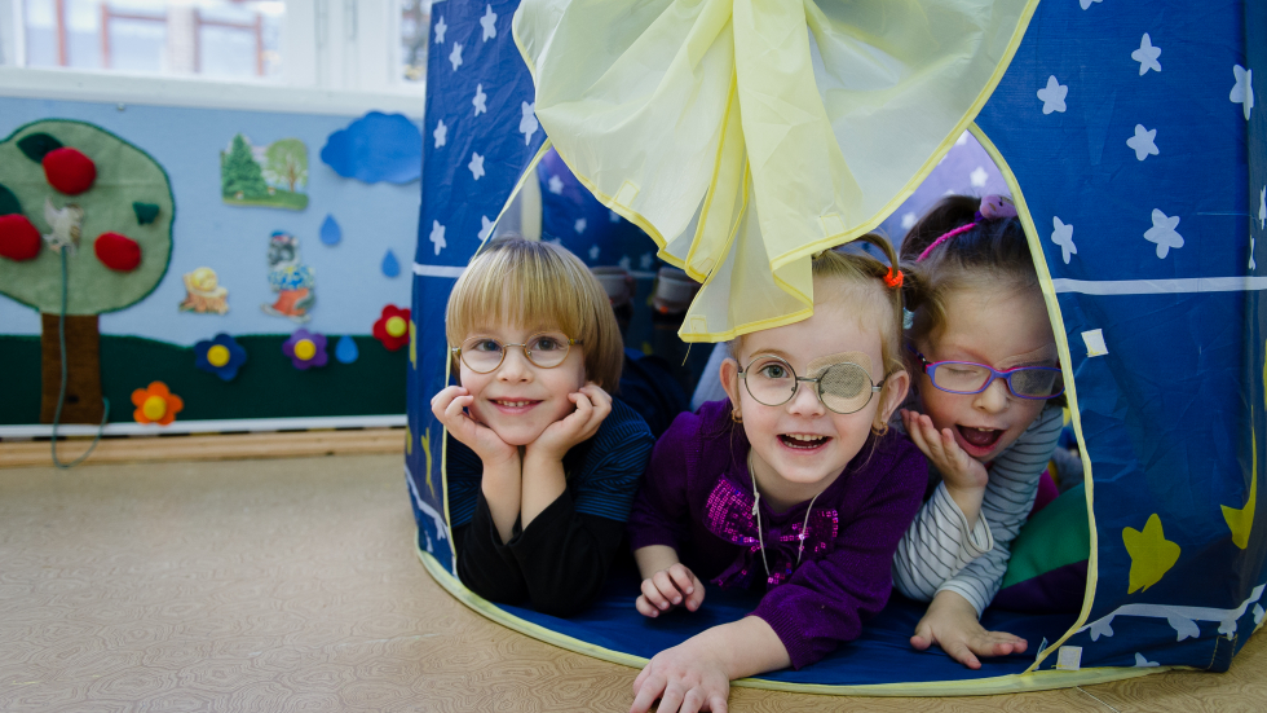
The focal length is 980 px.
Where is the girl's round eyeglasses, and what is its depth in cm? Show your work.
Pixel: (826, 382)
Edges: (740, 377), (882, 390)
Apparent size = sqrt((882 - 740)**2 + (390 - 377)**2) = 143 px
True size ~ 11.5 cm
Distance = focal length * true size / apparent size = 980 * 11.5 / 143 = 78.8 cm
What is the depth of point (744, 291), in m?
0.77
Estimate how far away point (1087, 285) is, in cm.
77.4
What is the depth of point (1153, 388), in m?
0.78
